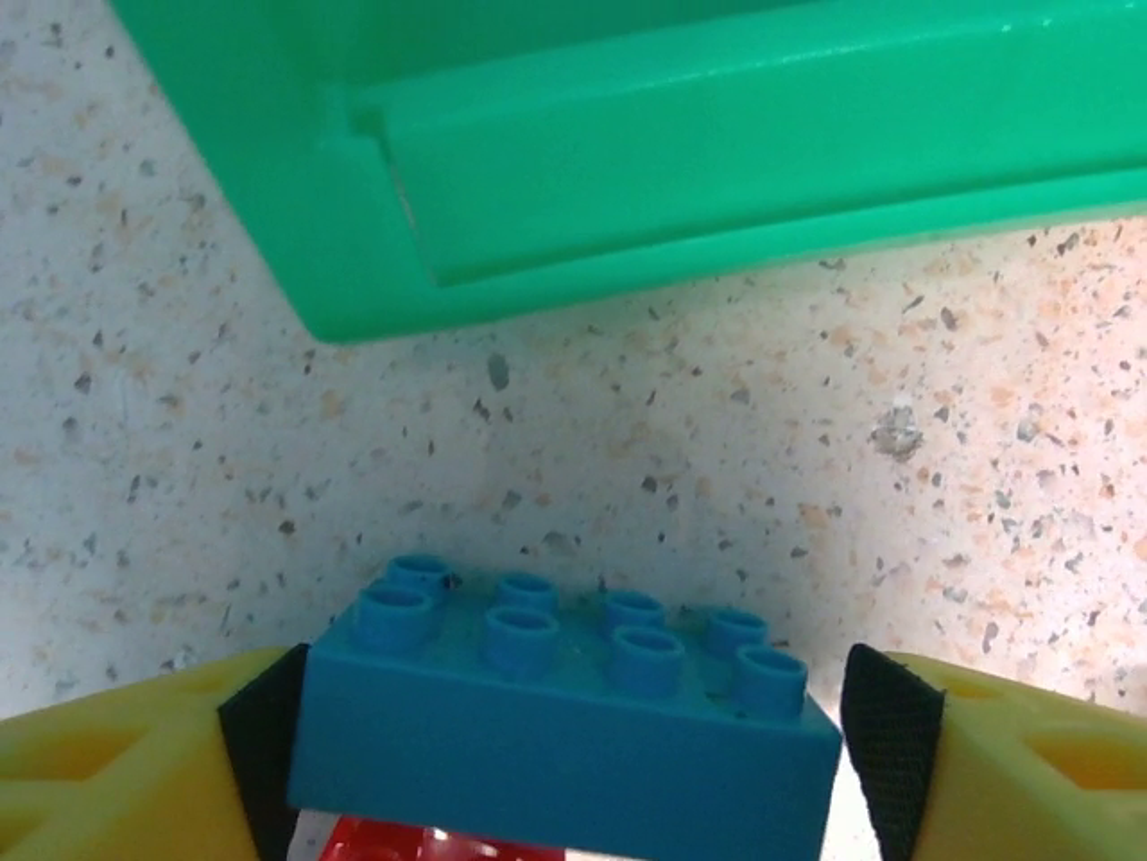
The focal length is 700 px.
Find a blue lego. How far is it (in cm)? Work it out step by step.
Location: (508, 709)
Opposite edges: (305, 672), (838, 756)
Size in pixels = sqrt((838 - 305)^2 + (756 - 672)^2) = 540 px
True size ≈ 6.4 cm
Depth = focal length * true size / size in pixels = 700 * 6.4 / 540 = 8.3 cm
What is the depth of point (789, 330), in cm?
10.9
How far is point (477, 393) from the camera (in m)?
0.109
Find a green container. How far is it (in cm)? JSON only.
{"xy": [432, 162], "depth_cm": 6.4}
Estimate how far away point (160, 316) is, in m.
0.107
